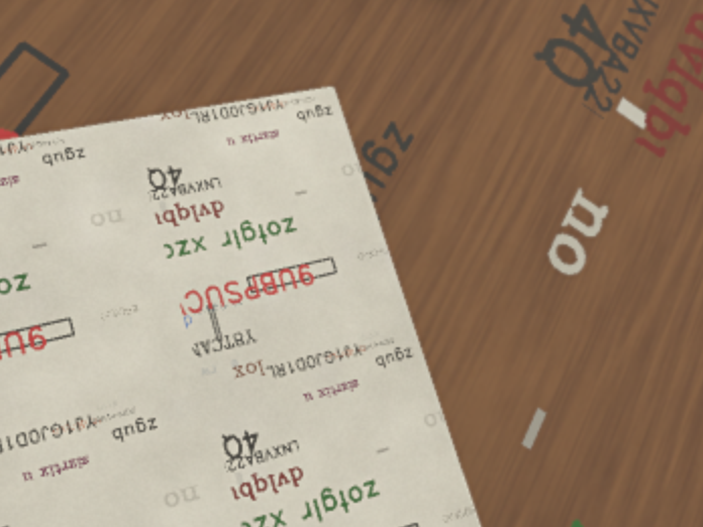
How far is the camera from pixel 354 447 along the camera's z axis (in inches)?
10.66

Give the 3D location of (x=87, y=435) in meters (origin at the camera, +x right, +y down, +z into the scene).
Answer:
(-0.075, 0.049, 0.242)

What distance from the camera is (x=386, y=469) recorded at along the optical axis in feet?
0.895

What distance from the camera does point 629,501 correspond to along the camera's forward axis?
33.5cm

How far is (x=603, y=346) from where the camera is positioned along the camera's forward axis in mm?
350

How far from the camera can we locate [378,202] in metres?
0.331

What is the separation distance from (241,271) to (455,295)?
0.094 m

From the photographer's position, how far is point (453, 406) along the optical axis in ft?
1.047

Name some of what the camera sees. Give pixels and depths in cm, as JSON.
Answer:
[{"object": "book", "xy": [201, 439], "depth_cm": 25.4}]

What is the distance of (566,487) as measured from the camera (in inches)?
12.88

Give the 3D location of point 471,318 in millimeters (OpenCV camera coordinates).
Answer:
(44, 20, 332)

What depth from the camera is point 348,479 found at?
267mm
